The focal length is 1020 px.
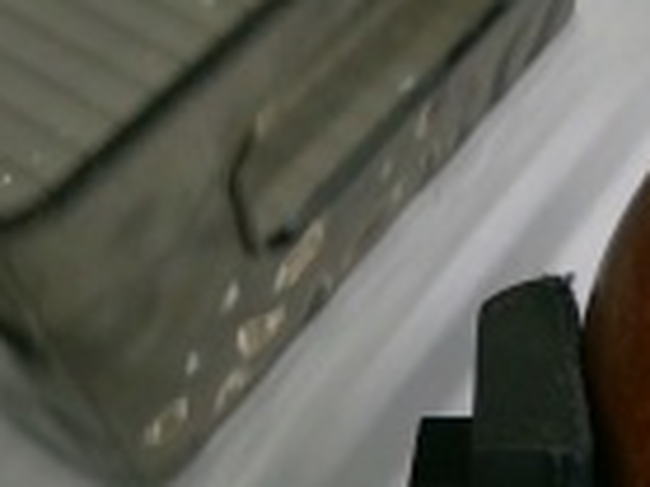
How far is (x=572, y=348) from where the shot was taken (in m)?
0.091

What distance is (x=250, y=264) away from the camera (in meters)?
0.161

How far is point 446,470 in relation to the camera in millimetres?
82

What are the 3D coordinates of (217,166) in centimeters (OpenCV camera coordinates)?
(-1.3, -1.0, 13.9)

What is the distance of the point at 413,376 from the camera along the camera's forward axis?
0.190m

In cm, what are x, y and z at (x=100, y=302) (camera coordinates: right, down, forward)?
(-2.7, 0.7, 13.3)

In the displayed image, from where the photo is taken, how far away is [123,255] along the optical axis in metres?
0.131

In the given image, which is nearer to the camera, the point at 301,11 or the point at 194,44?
the point at 301,11

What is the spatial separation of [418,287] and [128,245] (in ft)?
0.270

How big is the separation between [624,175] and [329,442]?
0.086 metres

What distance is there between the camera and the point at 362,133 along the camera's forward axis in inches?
6.94

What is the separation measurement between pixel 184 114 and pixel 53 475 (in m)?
0.085

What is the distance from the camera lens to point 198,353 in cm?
16.2

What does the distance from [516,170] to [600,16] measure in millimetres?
54

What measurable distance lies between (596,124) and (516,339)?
141 mm

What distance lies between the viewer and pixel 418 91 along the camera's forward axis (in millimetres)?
186

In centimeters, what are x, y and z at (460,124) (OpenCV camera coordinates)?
(2.8, -2.4, 20.8)

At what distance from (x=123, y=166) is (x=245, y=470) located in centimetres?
7.8

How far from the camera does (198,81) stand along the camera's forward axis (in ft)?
0.413
